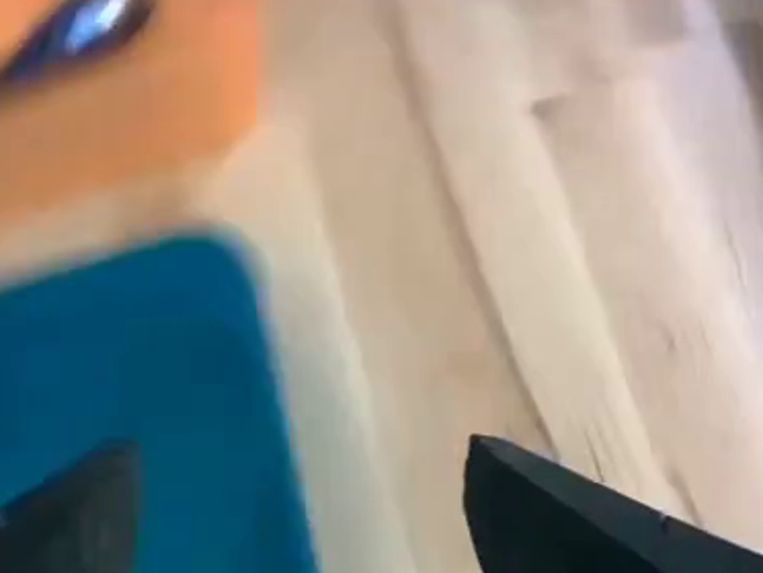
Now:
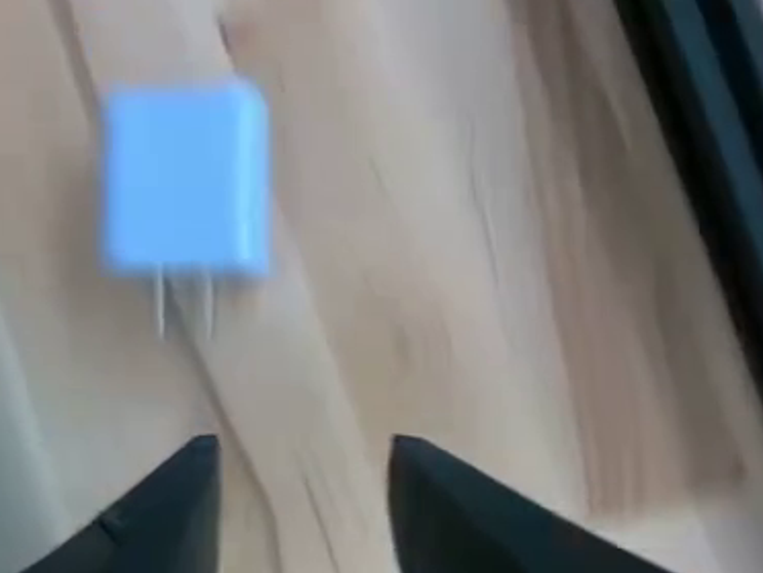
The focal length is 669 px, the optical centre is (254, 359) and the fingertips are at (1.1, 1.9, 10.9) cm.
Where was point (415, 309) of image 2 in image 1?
[680, 316]
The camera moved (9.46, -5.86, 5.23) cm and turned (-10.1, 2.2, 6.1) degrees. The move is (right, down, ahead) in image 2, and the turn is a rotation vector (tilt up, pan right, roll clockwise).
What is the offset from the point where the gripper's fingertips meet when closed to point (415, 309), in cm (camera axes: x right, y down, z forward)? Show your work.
In image 1: (680, 316)
Lens distortion: small
Corrected for the turn = (680, 316) rotated by (10.1, -2.2, -6.1) degrees = (645, 153)
Parallax in x = 645 − 415 = 230 px
Pixels from centre = 645 − 254 = 391 px
Depth = (focal length × move right − pixels from centre × move ahead) ÷ parallax = (669 × 9.46 − 391 × 5.23) ÷ 230 = (6328.74 − 2044.93) ÷ 230 = 4283.81 ÷ 230 = 18.6 cm
Right of the camera = (x − centre x) × depth ÷ focal length = (415 − 254) × 18.6 ÷ 669 = 4.5 cm
Down from the camera = (y − centre y) × depth ÷ focal length = (309 − 359) × 18.6 ÷ 669 = -1.4 cm
Offset = (right, down, depth) − fingertips = (4.5, -1.4, 18.6) − (1.1, 1.9, 10.9) = (3.4, -3.3, 7.7) cm
Would the fingertips close on that exact spot? no
